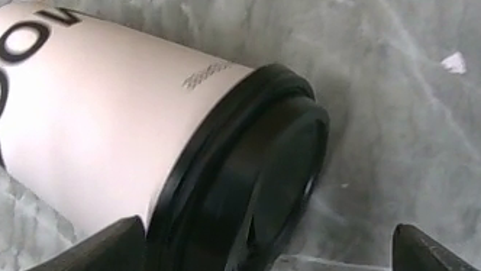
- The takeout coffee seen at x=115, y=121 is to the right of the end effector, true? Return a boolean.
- False
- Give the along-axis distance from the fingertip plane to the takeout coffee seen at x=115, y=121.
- 0.039 metres.
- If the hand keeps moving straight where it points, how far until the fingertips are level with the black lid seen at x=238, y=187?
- 0.020 metres.
